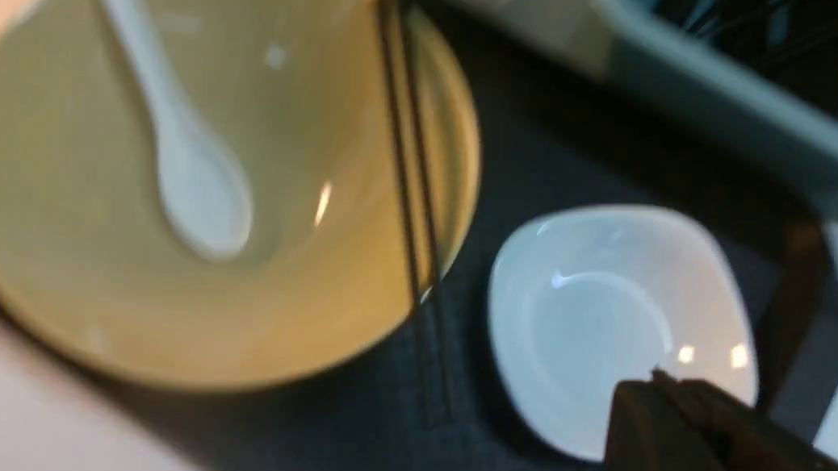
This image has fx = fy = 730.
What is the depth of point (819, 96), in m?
0.443
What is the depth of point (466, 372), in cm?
37.7
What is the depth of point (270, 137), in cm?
39.4
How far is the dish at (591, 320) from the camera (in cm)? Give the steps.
Real size: about 12.9 cm
Edge pixels: (497, 366), (733, 279)
Size in pixels = sqrt((733 - 497)^2 + (366 - 279)^2) = 252 px
Distance from the camera = focal length * real size / size in pixels = 730 * 12.9 / 252 = 37.4 cm
